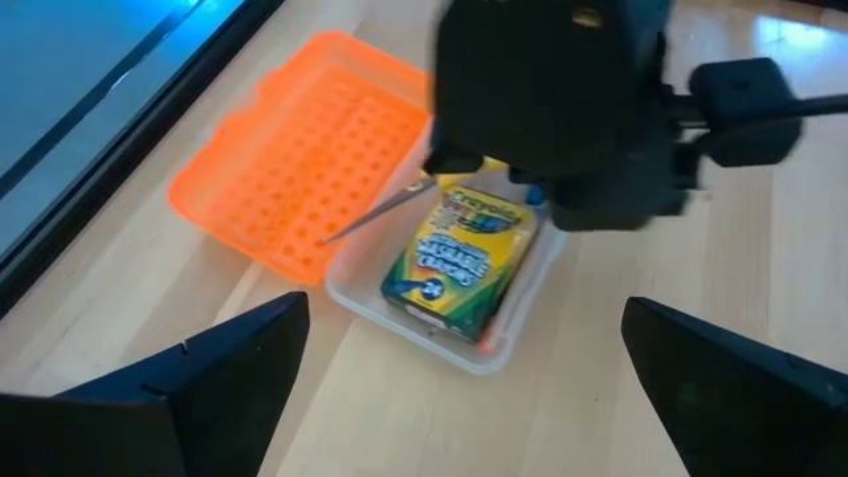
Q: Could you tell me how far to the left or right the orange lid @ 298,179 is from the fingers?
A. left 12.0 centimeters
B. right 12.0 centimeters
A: A
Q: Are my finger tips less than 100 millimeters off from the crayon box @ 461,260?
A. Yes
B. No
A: B
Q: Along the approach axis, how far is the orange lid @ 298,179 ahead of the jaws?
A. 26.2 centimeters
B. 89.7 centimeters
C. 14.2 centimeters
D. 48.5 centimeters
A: A
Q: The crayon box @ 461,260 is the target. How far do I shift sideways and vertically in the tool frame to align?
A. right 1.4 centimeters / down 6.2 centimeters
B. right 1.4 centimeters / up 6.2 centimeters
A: A
